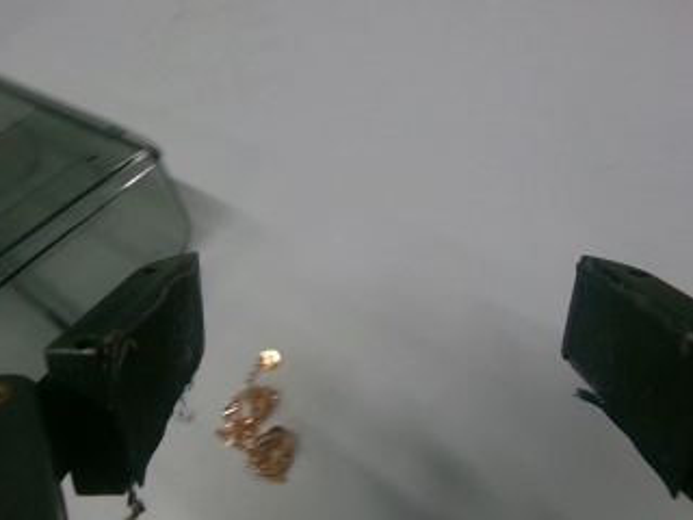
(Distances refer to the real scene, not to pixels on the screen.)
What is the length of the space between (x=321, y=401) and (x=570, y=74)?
216mm

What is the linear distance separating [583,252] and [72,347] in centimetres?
17.0

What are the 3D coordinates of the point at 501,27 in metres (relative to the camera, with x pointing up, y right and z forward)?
(0.143, 0.095, 0.290)

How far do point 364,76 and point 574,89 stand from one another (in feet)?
0.365

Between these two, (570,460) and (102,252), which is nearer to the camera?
(570,460)

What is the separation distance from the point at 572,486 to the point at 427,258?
8.7 centimetres

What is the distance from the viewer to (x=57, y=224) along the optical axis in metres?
0.207

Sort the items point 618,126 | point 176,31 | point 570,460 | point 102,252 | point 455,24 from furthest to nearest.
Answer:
point 176,31 → point 455,24 → point 618,126 → point 102,252 → point 570,460

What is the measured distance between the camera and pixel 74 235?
0.204m

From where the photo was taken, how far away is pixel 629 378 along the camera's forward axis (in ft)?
0.258

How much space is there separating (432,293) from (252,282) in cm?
6.8

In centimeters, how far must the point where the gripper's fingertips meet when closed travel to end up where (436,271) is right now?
7.0

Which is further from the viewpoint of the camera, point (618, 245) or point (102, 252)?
point (102, 252)

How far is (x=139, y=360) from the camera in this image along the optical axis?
0.229ft

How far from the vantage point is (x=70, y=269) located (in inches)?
7.64

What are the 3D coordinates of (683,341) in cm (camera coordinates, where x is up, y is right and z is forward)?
(-1.2, 4.8, 6.7)

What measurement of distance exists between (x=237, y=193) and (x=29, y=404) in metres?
0.167

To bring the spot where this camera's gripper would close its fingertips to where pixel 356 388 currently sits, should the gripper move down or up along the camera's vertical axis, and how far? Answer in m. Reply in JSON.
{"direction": "down", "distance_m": 0.035}

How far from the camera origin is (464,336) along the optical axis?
0.159 metres

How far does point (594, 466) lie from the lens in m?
0.130

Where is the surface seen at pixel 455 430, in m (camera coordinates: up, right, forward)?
(-0.050, 0.032, 0.140)

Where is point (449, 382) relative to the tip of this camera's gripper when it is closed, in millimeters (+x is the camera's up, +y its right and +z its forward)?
(-32, 26, 37)

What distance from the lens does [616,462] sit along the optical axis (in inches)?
5.11

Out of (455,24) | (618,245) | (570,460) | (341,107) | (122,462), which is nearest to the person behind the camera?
(122,462)

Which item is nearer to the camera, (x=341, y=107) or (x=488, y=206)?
(x=488, y=206)

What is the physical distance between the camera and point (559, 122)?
0.225 metres

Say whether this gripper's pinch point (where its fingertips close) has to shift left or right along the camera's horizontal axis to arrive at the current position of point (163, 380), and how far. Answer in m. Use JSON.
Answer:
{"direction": "left", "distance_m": 0.037}
